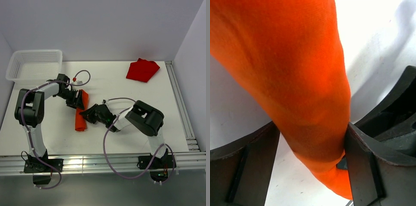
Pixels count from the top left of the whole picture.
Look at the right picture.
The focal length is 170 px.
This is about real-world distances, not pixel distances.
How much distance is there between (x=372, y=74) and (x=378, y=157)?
15.6 centimetres

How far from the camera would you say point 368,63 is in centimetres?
19.4

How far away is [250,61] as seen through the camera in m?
0.087

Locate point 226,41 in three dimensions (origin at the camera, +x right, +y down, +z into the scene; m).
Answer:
(-0.042, -0.030, 0.082)

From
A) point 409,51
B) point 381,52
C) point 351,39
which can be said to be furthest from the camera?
point 409,51

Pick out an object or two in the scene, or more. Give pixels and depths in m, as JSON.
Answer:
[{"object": "orange cloth", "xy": [288, 73], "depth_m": 0.091}]

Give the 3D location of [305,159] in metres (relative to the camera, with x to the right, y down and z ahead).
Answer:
(-0.006, 0.046, 0.135)

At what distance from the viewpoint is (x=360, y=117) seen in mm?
233

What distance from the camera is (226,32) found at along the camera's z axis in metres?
0.080

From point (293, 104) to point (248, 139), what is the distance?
33mm

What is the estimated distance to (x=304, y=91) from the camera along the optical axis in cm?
9.9

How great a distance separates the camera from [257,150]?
0.098 m

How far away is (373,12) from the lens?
0.543 ft

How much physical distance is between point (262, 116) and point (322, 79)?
0.067 meters

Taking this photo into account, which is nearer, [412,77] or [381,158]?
[381,158]

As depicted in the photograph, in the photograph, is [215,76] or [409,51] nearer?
[215,76]

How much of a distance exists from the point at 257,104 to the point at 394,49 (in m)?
0.181

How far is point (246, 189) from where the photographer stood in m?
0.084
